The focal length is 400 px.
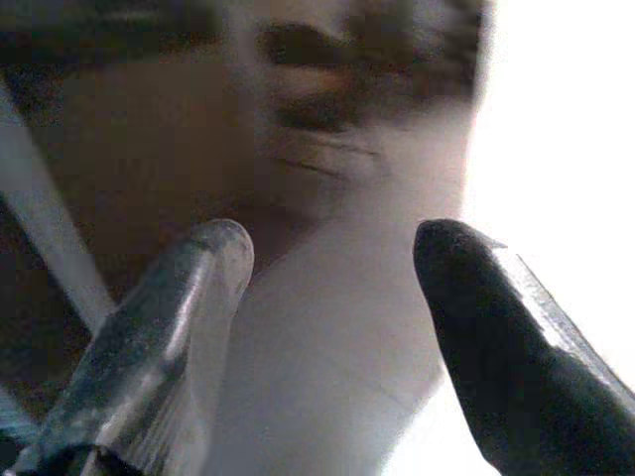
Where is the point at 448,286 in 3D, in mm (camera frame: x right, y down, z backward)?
(26, 11, -79)

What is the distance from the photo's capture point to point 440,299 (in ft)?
0.275

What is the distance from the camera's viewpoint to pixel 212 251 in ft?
0.250

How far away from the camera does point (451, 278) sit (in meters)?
0.078

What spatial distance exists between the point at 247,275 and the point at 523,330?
0.063m

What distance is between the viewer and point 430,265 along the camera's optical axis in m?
0.090

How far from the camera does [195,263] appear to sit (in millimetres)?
71

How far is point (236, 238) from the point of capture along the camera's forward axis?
0.299ft

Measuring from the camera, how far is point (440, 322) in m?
0.086

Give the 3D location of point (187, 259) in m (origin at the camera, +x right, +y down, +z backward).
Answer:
(-0.023, 0.005, -0.072)

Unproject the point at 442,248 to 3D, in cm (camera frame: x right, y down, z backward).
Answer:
(2.7, 0.3, -8.4)

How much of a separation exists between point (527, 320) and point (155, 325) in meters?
0.055

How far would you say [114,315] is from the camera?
0.209 ft

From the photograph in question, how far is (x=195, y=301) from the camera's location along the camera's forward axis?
0.065 metres

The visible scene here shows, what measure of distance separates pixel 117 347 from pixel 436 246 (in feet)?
0.209

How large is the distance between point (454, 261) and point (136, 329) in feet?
0.187

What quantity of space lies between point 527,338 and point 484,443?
0.024 m
